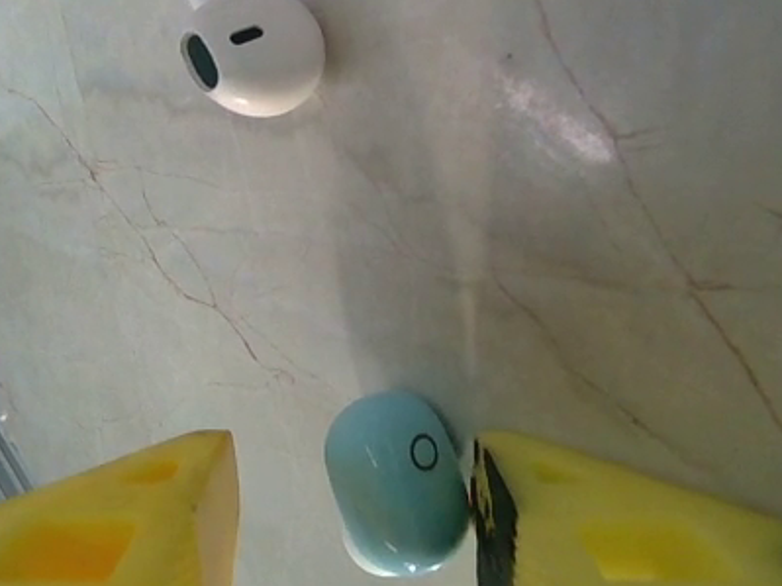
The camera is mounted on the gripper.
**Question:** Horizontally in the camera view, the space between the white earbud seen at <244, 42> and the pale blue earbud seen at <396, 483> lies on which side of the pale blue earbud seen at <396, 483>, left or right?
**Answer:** left

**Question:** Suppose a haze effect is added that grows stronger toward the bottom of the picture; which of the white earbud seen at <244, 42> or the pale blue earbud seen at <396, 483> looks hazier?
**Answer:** the pale blue earbud

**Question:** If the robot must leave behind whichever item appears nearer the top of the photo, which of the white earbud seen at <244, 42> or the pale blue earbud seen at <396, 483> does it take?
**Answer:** the pale blue earbud

